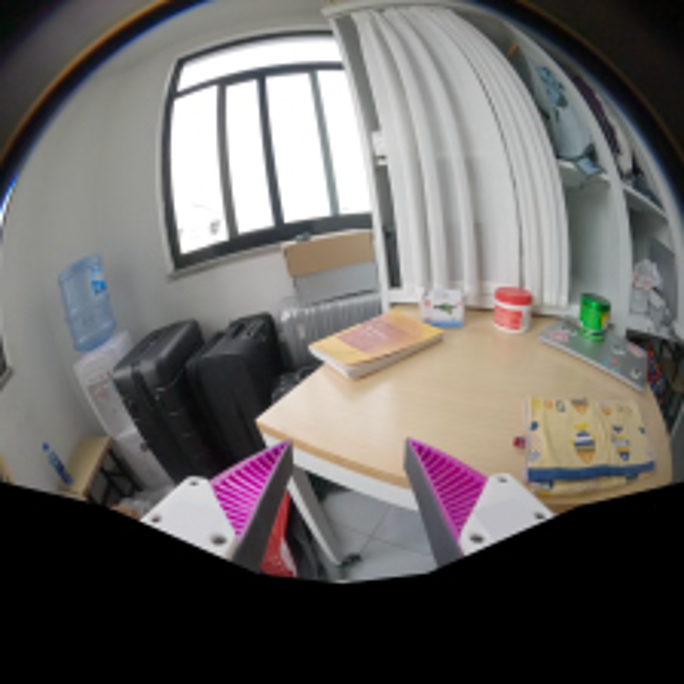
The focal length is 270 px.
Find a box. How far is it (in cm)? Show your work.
Pixel: (337, 264)
Edges: (325, 237), (338, 294)
Apparent size = √((338 − 325)² + (294 − 237)²) = 58 px
Real size ≈ 21.8 cm
Distance = focal length × real size / apparent size = 270 × 21.8 / 58 = 101.5 cm
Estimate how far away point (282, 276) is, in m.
1.140
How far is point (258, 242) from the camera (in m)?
1.187
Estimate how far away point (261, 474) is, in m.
0.106
